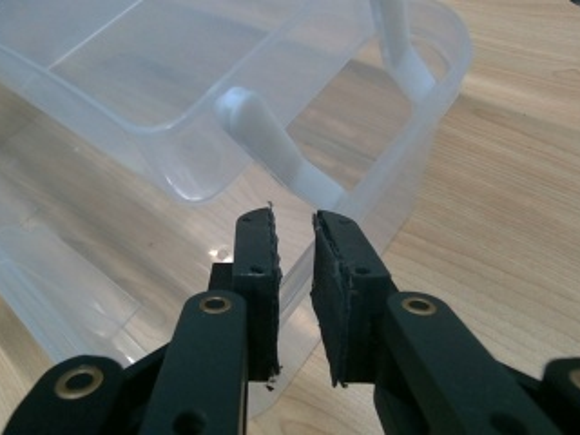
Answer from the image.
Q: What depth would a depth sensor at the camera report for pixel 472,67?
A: Roughly 29cm.
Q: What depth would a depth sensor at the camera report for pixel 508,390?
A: Roughly 5cm.
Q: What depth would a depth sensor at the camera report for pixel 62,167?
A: Roughly 29cm.
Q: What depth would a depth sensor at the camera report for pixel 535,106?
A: Roughly 26cm.
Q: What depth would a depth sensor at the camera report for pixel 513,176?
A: Roughly 24cm.
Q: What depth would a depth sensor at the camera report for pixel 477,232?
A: Roughly 22cm.
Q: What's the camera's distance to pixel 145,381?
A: Roughly 6cm.
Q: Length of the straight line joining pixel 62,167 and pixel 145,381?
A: Roughly 28cm.
